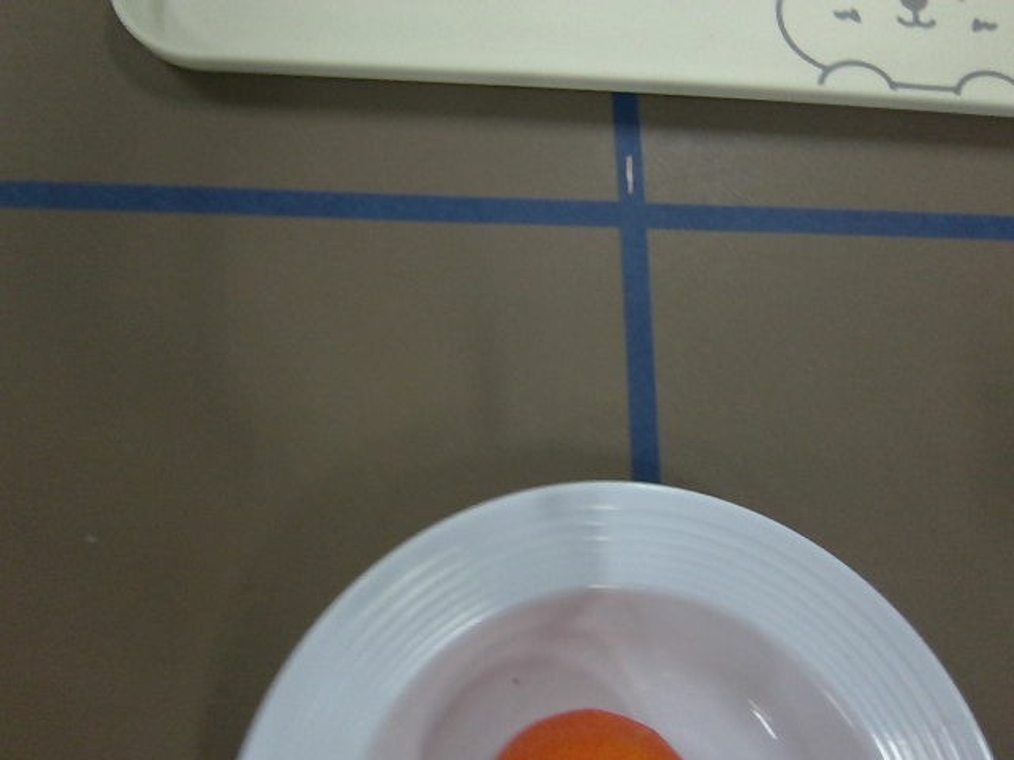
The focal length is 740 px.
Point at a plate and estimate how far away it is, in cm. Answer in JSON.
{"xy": [659, 605], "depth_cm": 20.7}
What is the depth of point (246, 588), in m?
0.231
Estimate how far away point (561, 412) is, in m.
0.250
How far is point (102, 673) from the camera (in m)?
0.223
